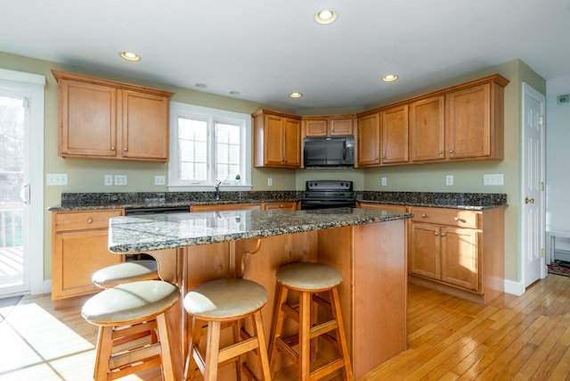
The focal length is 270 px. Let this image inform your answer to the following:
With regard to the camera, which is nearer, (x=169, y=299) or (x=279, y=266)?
(x=169, y=299)

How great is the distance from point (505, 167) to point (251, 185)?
123 inches

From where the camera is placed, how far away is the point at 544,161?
3178 millimetres

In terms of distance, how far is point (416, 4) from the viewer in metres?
1.91

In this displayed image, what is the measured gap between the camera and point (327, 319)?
169 cm

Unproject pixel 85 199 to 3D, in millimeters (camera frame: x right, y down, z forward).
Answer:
(-2162, 96, 2904)

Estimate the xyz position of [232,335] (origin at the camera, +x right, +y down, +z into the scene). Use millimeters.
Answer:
(-281, 783, 1448)

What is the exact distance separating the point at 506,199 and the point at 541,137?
100 centimetres

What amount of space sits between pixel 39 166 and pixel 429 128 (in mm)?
4257

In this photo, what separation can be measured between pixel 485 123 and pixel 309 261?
2.39 meters

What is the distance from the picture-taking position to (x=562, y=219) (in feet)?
12.2

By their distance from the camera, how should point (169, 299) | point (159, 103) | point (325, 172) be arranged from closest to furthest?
point (169, 299) < point (159, 103) < point (325, 172)

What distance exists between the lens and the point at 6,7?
1.97m

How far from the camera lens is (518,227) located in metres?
2.71

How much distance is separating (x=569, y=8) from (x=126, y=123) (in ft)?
13.0

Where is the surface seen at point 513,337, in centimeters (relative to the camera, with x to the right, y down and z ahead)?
(164, 105, 193)

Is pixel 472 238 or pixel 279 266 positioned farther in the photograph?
pixel 472 238

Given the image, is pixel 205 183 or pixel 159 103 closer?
pixel 159 103

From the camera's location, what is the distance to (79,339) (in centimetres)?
192

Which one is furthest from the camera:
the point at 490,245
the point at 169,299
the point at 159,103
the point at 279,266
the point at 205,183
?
the point at 205,183

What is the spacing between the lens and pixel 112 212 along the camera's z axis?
257cm

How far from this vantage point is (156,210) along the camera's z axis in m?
2.81

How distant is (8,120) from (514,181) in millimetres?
5108
